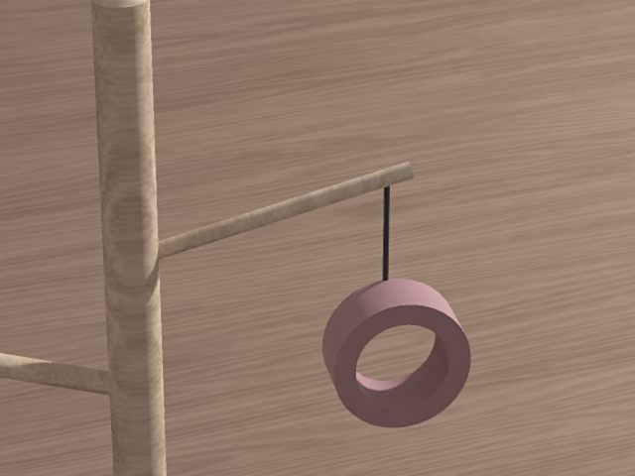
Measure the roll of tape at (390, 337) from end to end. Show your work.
Actual size: about 5.0 cm
Opposite edges: (368, 285), (425, 420)
Size in pixels = sqrt((425 - 368)^2 + (420 - 285)^2) = 147 px
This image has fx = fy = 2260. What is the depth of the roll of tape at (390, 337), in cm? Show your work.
Depth = focal length * actual size / size in pixels = 2260 * 5.0 / 147 = 76.9 cm
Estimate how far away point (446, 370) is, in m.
0.76
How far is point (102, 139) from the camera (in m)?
0.71
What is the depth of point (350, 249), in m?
1.35
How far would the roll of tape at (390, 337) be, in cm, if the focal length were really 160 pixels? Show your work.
Depth = focal length * actual size / size in pixels = 160 * 5.0 / 147 = 5.4 cm
